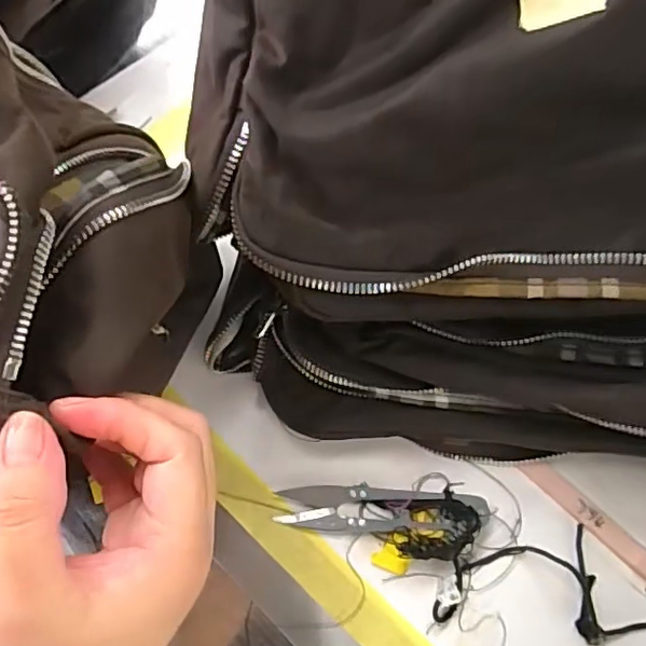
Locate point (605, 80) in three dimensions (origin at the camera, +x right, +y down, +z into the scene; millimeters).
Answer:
(100, -83, 245)

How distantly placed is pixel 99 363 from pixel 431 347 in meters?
0.15

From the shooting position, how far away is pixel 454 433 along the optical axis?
0.972 feet

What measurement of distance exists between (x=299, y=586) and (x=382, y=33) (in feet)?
0.78

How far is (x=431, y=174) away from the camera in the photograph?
0.26m

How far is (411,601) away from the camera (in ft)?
0.92

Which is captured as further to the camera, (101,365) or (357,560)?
(357,560)

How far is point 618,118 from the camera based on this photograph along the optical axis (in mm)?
250

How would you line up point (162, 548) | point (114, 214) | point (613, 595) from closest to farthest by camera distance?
1. point (162, 548)
2. point (114, 214)
3. point (613, 595)

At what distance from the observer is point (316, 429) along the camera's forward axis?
0.988 ft

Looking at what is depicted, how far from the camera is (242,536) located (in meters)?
0.29

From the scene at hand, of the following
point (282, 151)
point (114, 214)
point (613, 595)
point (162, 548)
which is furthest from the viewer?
point (613, 595)

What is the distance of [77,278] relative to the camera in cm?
20.7

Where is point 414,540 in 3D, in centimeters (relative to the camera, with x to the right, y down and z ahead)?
(4.3, 10.5, 28.0)

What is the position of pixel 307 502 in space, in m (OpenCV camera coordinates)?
(-0.008, 0.092, 0.300)

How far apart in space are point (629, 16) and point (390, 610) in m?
0.25

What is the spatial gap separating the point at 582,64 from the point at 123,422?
201 millimetres

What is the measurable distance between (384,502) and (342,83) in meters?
0.18

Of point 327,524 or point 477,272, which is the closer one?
point 477,272

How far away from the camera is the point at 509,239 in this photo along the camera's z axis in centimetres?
26.2

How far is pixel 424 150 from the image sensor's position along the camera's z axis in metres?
0.25

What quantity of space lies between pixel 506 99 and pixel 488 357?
106mm

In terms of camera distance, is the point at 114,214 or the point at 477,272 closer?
the point at 114,214
